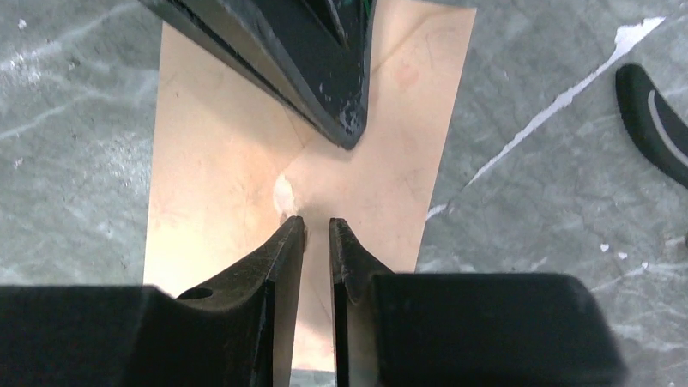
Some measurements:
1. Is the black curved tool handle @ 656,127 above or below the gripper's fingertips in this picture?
above
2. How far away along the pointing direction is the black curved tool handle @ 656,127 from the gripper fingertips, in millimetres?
30 mm
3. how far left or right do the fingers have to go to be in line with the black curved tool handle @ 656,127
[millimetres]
137 mm to the right
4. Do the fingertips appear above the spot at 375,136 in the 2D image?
no
